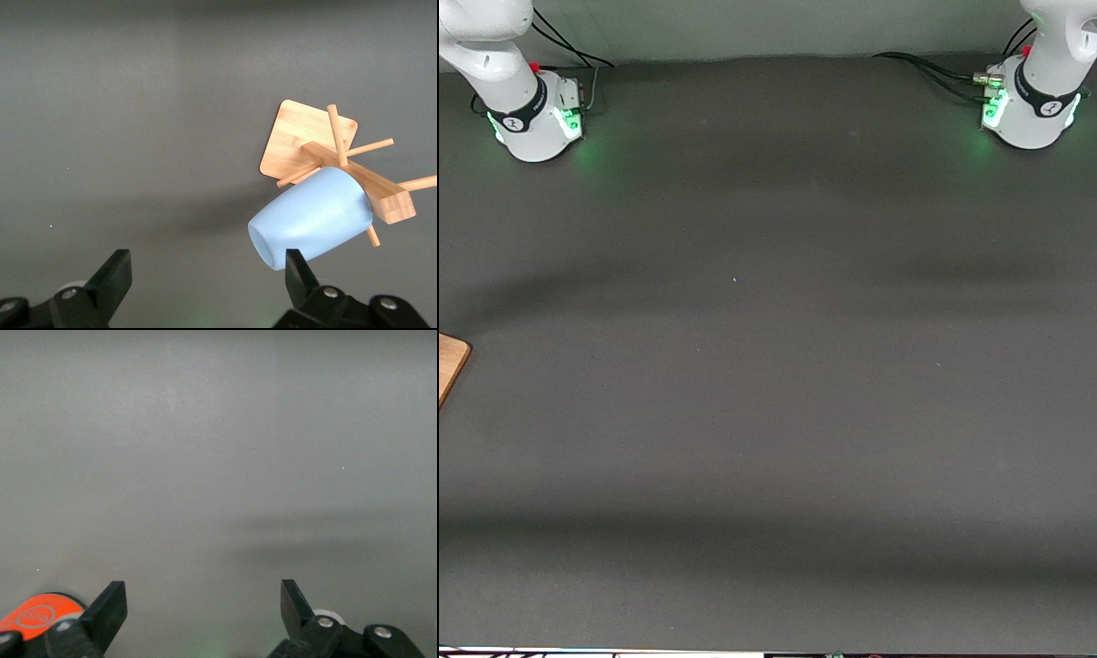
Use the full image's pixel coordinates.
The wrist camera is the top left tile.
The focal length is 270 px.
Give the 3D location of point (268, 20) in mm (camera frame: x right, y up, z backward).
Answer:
(95, 285, -517)

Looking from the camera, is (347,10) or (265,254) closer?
(265,254)

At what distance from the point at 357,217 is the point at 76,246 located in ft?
2.108

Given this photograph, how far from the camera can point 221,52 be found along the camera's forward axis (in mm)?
535

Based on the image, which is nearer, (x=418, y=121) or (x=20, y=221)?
(x=418, y=121)

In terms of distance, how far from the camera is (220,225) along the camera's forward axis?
60.2 centimetres

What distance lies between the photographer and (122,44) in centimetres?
54.9

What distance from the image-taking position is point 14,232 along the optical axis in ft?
2.134

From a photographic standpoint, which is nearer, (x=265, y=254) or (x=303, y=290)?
(x=303, y=290)

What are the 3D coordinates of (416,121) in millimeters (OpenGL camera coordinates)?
(394, 88, -526)

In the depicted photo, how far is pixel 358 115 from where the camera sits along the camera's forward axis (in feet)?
1.752

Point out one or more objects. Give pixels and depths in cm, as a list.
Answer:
- cup (313, 217): 24.3 cm
- rack (338, 160): 35.3 cm

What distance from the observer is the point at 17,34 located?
564 millimetres

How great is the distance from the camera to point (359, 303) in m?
0.106

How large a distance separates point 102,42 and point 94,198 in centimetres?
34.7

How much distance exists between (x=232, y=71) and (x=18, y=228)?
0.640 m

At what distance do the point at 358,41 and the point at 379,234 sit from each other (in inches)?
15.99

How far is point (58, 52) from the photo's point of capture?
563 millimetres
